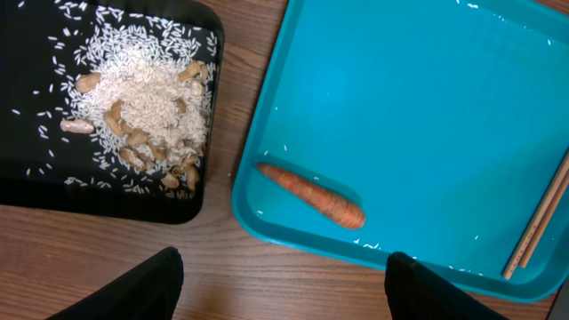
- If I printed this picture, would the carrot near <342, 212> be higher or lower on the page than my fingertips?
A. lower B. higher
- B
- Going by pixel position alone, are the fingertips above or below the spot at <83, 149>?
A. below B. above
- A
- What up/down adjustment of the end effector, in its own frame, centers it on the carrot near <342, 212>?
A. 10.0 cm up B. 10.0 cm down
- B
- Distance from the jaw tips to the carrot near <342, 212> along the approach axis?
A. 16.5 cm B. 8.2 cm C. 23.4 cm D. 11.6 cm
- A
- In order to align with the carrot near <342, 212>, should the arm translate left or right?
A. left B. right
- B
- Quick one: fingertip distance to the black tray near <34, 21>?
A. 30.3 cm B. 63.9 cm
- A
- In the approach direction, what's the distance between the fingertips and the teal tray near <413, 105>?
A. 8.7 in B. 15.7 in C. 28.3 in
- A
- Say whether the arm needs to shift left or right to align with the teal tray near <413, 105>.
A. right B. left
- A
